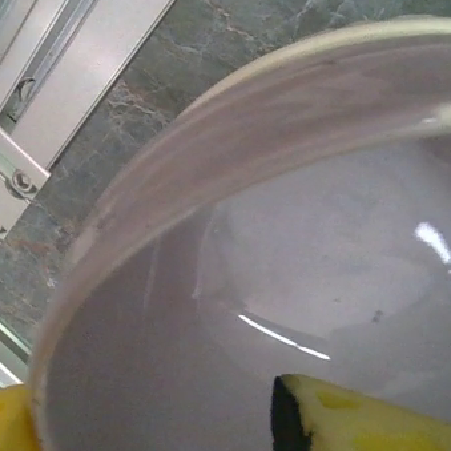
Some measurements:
### The speckled bowl at (359, 218): nearer than 100 mm to the end effector's fingertips? Reply YES or NO.
YES.

